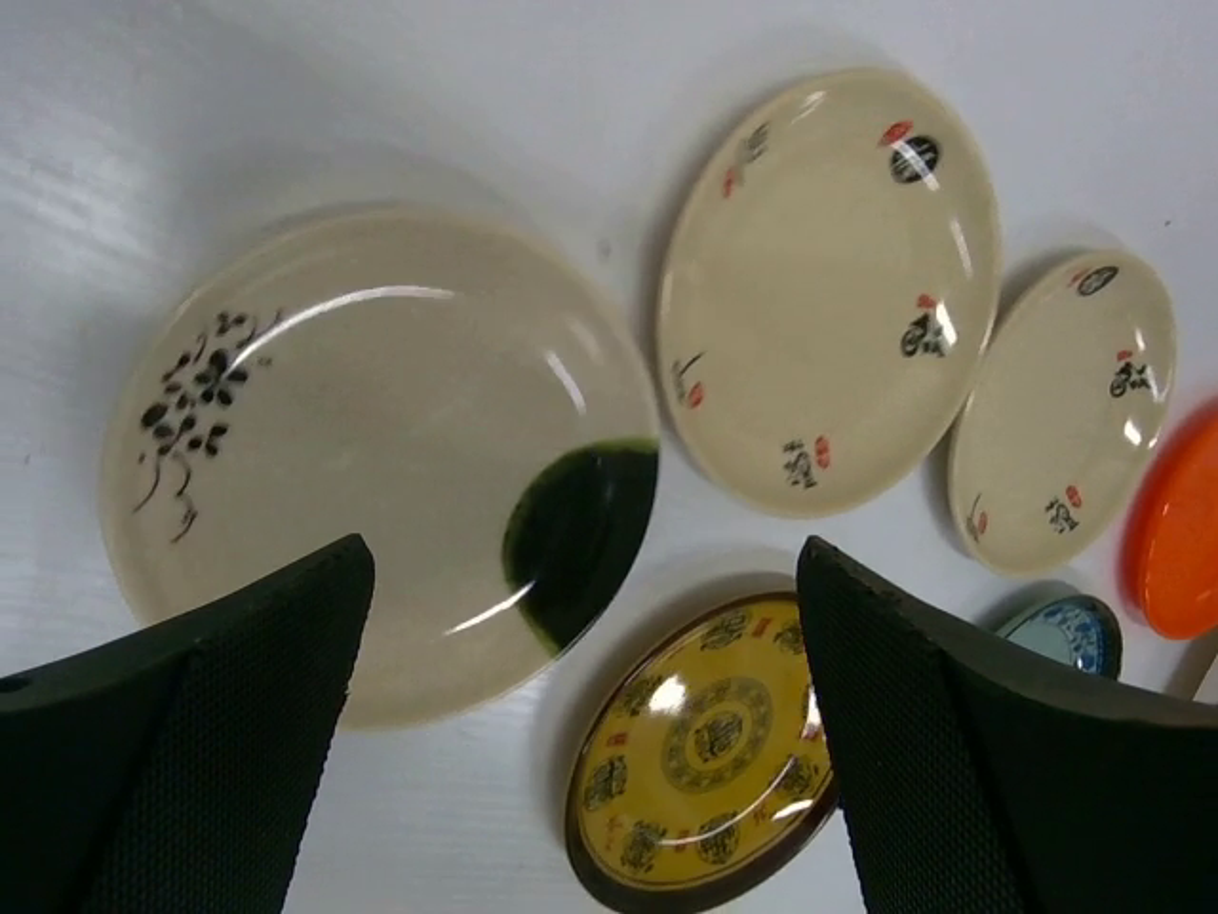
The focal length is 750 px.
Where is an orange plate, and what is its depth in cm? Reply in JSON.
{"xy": [1169, 562], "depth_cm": 42.9}
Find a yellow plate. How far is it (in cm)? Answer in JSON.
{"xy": [705, 781], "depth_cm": 31.2}
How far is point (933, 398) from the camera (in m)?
0.31
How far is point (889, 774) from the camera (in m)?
0.10
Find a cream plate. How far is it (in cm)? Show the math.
Location: (1059, 427)
Opposite edges: (992, 568), (1137, 260)
Size in the image = √((1137 − 992)² + (568 − 260)²) = 340 px
Real size ≈ 15.4 cm
Depth = focal length × real size ÷ size in the image = 750 × 15.4 ÷ 340 = 34.0 cm
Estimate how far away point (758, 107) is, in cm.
23.7
